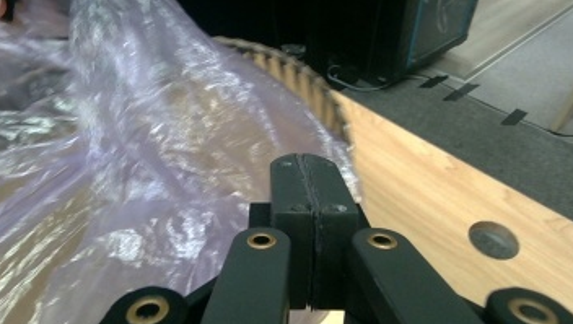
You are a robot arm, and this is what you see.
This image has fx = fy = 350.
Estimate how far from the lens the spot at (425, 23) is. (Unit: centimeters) Close to 162.0 cm.
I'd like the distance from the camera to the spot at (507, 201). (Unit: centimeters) Its depth is about 43.1 cm.
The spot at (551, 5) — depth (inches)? 93.0 in or so.
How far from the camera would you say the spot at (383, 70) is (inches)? 64.4 in.
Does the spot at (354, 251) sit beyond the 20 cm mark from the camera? no
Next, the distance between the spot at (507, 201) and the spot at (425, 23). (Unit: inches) Somewhere around 55.6 in.
